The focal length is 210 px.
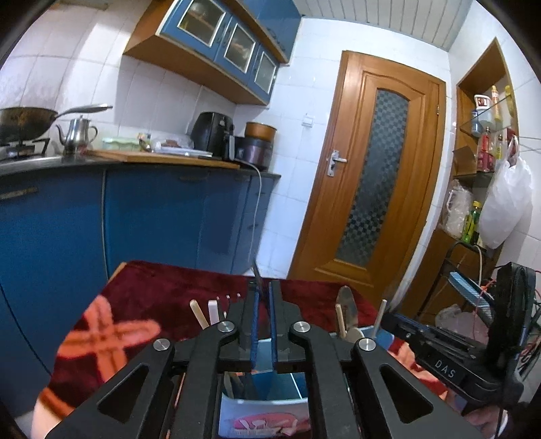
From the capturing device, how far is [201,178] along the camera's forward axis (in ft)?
2.611

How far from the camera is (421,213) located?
114.5cm

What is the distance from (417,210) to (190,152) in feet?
4.670

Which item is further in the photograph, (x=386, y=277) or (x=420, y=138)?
(x=386, y=277)

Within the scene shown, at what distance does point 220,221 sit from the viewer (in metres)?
1.047

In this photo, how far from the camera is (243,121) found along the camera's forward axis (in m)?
1.536

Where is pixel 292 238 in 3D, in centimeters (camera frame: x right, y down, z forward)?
(20.2, 5.5, 158.8)

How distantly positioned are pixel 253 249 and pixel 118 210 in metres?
1.160

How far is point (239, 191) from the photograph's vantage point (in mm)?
1125

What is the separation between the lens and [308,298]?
1.379 ft

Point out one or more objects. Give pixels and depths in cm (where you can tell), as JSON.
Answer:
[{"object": "fork", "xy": [257, 275]}, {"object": "pale blue utensil caddy", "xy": [264, 405], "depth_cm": 10.6}]

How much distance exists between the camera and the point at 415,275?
3.808 feet

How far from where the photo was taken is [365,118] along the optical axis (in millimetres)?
1127

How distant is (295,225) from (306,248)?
0.210m

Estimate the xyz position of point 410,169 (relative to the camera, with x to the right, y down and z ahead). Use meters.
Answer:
(0.971, -0.415, 1.115)

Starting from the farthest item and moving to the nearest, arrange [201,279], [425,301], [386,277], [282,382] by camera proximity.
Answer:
[386,277], [425,301], [201,279], [282,382]

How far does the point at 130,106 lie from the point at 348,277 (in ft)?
5.703

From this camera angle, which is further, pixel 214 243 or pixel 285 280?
pixel 214 243
